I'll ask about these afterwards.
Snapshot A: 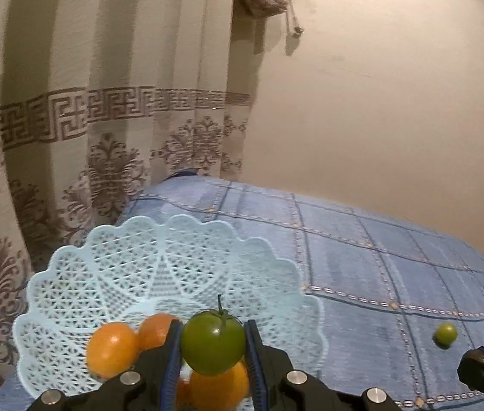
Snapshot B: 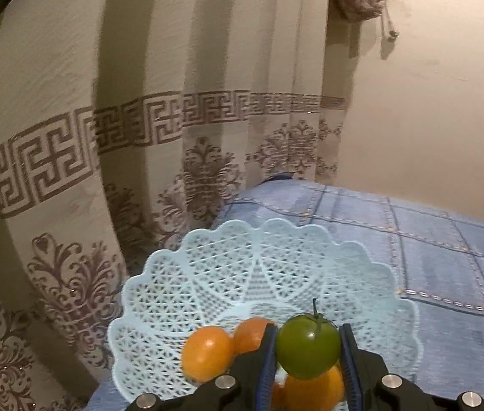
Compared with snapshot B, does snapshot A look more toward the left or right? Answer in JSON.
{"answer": "right"}
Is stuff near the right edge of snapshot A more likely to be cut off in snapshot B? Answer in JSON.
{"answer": "yes"}
